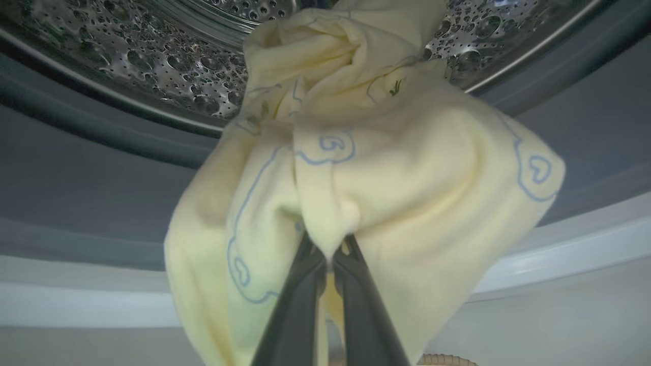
Now find how far the point at (x=577, y=335) is from the point at (x=491, y=353). In m, please.
approximately 0.15 m

Quick one: depth of the point at (x=577, y=335)? In m, please.
approximately 0.36 m

Looking at this photo, what's the depth of the point at (x=491, y=353)? In m, please.
approximately 0.35 m

Range to the point at (x=495, y=344)? In m, please.
approximately 0.36 m

